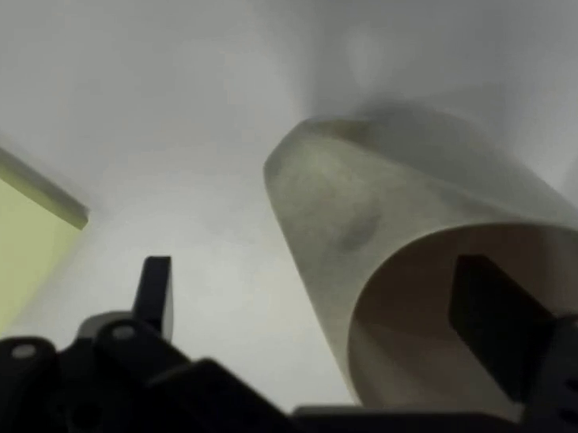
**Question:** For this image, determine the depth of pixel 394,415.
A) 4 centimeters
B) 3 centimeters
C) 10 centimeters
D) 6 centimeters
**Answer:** C) 10 centimeters

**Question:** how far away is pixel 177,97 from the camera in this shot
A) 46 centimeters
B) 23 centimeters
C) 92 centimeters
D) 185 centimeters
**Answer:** B) 23 centimeters

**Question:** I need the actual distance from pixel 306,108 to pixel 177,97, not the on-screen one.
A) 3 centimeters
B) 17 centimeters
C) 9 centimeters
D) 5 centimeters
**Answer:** D) 5 centimeters

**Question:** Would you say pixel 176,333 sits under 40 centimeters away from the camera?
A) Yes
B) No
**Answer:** A) Yes

